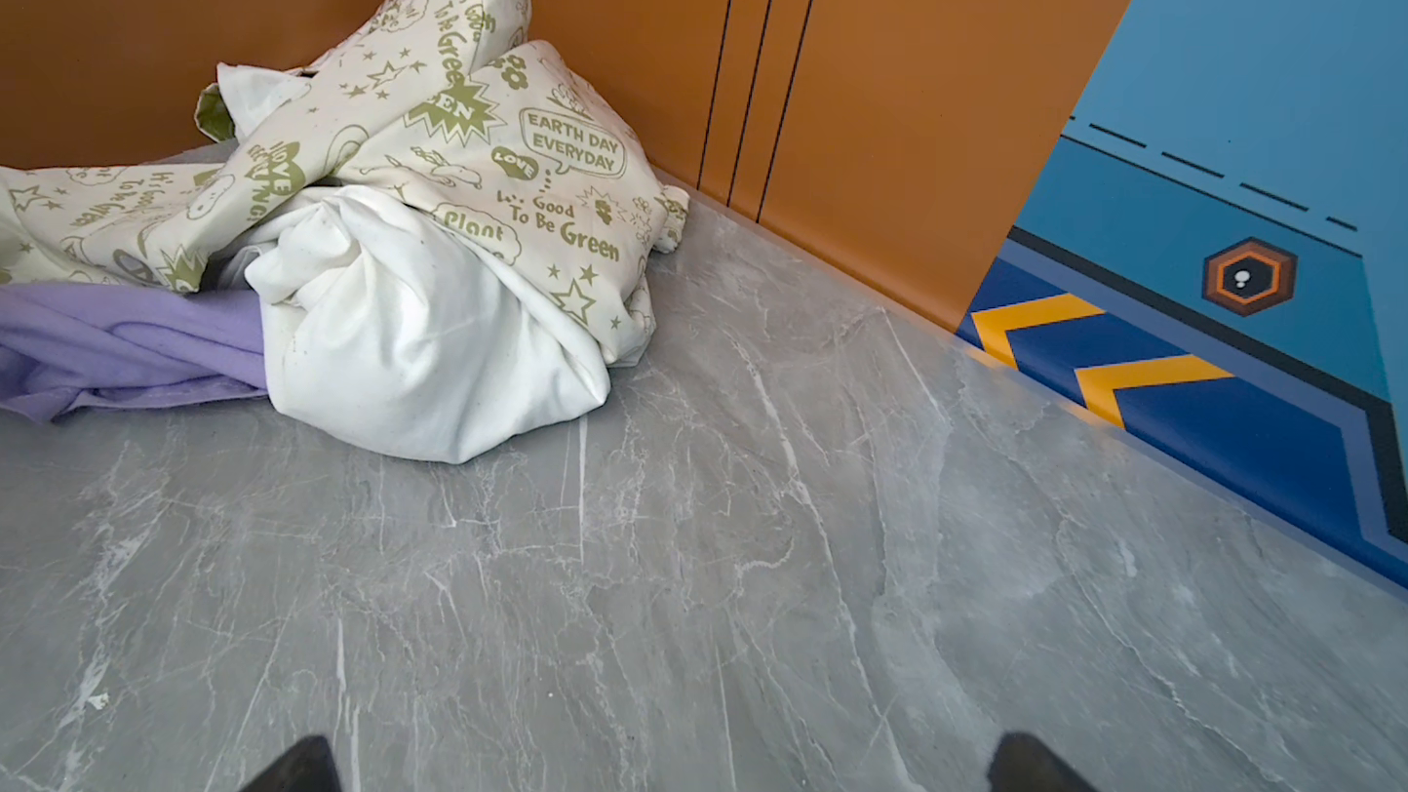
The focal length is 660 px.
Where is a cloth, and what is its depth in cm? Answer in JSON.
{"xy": [46, 351], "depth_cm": 35.4}
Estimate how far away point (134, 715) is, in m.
0.268
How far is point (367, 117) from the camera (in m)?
0.385
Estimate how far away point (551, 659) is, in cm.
30.6
